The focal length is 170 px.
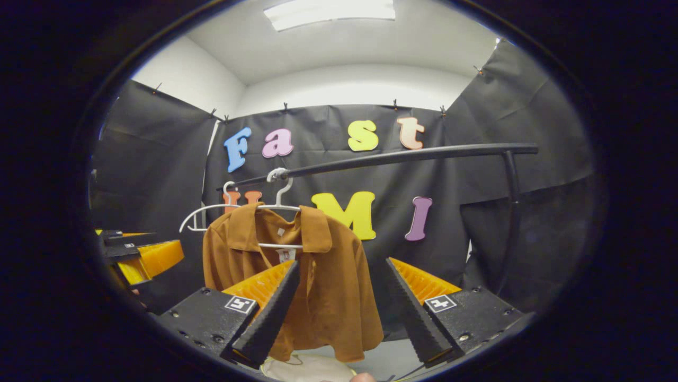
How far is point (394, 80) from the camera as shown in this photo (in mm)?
1402

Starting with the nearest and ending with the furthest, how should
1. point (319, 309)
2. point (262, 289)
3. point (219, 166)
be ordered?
point (262, 289)
point (319, 309)
point (219, 166)

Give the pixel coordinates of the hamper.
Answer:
(310,367)

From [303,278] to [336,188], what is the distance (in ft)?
2.287

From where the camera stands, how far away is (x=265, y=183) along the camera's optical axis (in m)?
0.993

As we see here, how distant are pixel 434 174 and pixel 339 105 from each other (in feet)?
2.865

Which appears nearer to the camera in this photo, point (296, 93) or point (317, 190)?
point (317, 190)

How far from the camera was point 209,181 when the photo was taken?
0.971 meters

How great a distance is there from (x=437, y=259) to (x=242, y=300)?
3.661 feet

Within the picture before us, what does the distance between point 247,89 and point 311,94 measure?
3.311 ft

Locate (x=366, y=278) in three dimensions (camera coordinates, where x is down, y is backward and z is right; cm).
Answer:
(23.1, -36.9, 6.4)

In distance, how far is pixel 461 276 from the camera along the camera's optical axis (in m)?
0.775

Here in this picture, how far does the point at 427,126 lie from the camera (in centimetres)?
105.8

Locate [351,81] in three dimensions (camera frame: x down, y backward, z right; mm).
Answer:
(-1354, -1424, 123)

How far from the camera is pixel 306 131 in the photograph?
1.065 metres

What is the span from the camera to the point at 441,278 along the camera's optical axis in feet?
2.715

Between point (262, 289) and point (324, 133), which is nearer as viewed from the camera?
point (262, 289)

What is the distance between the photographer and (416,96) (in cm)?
134.0
